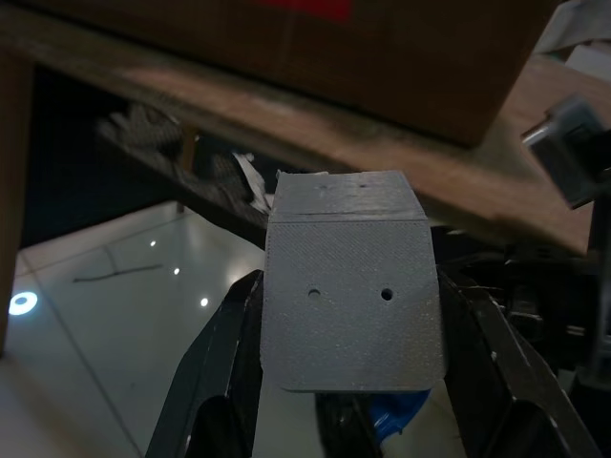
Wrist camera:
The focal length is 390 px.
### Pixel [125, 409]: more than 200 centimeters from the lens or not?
no

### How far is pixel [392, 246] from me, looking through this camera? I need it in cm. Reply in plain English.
Approximately 10.1 centimeters.

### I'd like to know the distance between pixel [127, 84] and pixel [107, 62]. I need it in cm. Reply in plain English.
It's about 2.9 centimeters.

